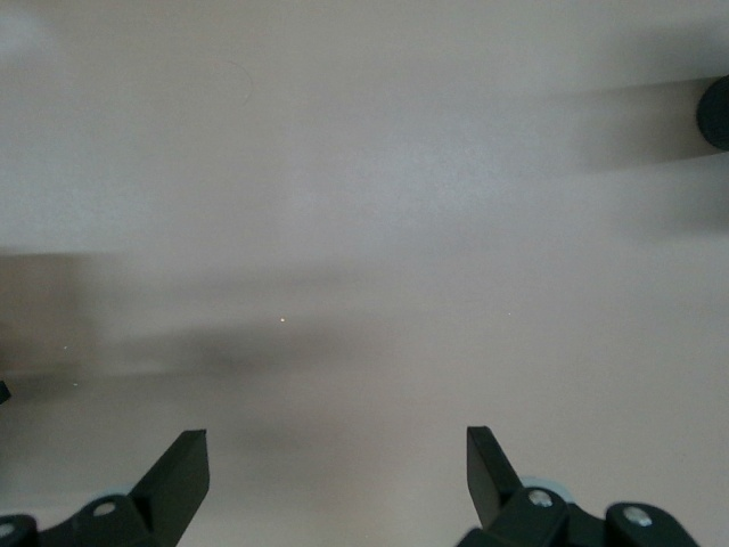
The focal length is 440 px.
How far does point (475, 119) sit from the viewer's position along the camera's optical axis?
56.7 cm

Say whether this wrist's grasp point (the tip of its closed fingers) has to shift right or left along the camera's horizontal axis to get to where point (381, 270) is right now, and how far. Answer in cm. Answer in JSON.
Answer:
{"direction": "right", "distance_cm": 2.9}

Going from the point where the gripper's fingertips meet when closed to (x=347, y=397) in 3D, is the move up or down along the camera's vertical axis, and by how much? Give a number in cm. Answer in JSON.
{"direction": "down", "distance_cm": 11.3}

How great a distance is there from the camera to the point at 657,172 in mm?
571

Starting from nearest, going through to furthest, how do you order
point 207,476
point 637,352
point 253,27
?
point 207,476
point 253,27
point 637,352

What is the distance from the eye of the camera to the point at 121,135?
0.578 meters

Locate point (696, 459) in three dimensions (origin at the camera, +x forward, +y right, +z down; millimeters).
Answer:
(626, 472, 264)

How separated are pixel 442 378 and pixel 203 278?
0.359 meters

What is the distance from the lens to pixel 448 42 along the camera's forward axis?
554mm

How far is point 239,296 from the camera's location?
606 millimetres

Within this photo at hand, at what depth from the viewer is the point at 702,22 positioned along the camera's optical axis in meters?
0.544

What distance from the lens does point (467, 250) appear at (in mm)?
591

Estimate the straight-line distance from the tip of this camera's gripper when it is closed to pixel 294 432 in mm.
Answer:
506

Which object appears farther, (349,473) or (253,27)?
(349,473)

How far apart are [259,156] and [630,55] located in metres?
0.491

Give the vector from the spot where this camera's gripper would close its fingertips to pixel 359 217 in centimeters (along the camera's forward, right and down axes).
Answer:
(42.4, 0.0, -13.7)

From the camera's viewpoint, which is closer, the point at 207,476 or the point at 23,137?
the point at 207,476

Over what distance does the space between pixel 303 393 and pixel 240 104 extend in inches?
15.76

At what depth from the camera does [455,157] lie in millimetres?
574

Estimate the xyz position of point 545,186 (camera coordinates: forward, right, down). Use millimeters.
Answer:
(577, 233, -117)

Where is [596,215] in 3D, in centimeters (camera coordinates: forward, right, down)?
(58.1, 30.3, -7.9)

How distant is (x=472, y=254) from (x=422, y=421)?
0.246m

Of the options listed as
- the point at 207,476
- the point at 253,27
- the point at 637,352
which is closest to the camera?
the point at 207,476

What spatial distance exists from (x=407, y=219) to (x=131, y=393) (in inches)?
18.25

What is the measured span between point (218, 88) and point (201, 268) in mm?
238

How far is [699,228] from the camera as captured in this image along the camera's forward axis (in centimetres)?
58.0

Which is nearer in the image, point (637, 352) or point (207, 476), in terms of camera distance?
point (207, 476)
